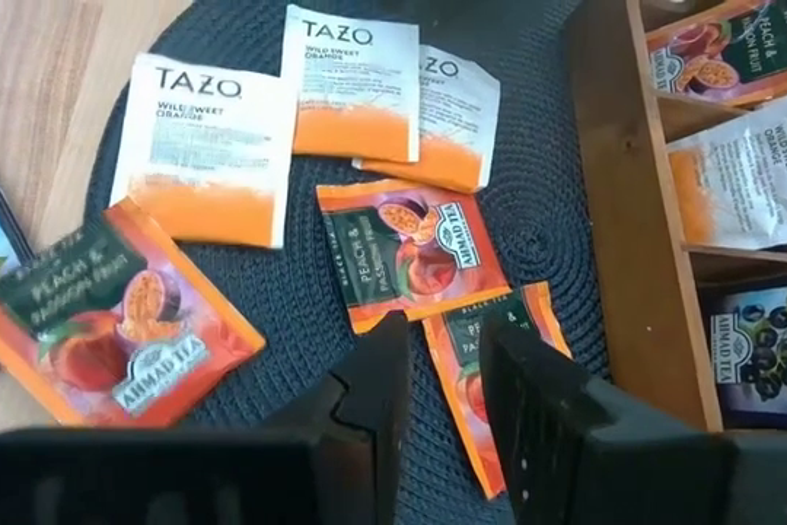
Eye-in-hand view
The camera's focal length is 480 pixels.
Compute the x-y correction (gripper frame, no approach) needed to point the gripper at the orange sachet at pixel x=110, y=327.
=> left by 11.2cm and down by 2.5cm
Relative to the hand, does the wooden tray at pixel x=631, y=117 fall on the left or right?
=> right
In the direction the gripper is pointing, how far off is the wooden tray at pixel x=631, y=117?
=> about 14.0cm
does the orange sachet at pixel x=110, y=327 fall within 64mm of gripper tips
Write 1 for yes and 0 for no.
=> 0
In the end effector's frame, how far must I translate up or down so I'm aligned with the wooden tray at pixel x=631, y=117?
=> up by 4.0cm
